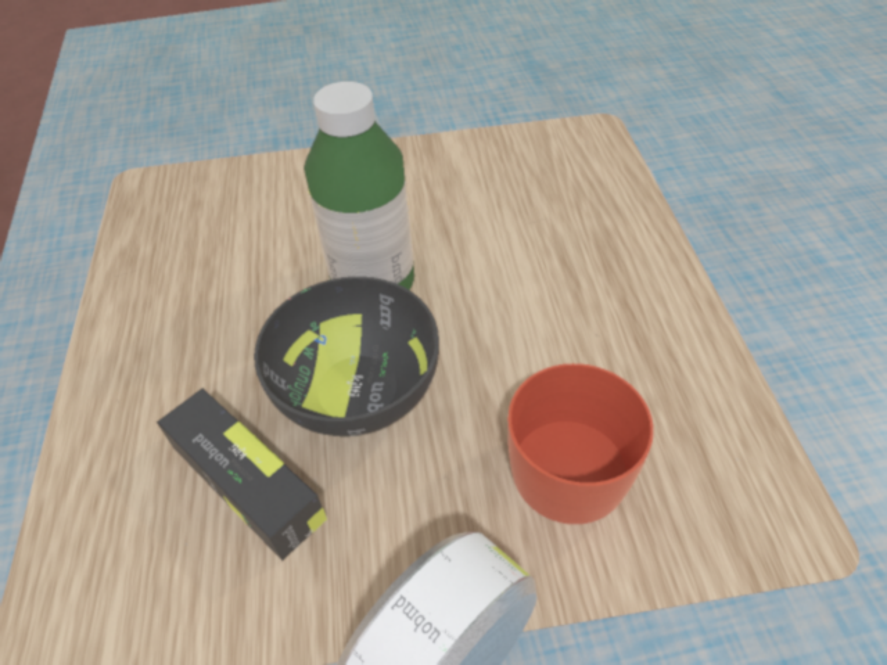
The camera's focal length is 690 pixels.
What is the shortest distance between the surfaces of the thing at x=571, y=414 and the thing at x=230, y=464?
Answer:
roughly 9.3 centimetres
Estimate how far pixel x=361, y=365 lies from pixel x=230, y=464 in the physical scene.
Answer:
roughly 9.8 centimetres
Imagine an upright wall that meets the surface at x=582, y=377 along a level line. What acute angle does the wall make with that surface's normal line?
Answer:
roughly 88 degrees
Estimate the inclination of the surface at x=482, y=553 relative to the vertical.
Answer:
roughly 45 degrees
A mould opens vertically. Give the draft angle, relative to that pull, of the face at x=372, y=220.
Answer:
roughly 0 degrees
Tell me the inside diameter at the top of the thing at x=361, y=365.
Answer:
roughly 9.3 centimetres
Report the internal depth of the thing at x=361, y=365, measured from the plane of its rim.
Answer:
roughly 4.1 centimetres
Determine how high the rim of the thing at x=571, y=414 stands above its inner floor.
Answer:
roughly 4.6 centimetres
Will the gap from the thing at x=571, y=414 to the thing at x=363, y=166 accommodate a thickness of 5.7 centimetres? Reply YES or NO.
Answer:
YES
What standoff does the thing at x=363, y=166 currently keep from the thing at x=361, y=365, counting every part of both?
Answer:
roughly 1.5 centimetres
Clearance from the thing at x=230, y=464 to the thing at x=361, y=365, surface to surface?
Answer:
roughly 1.7 centimetres
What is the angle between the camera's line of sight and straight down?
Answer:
roughly 40 degrees
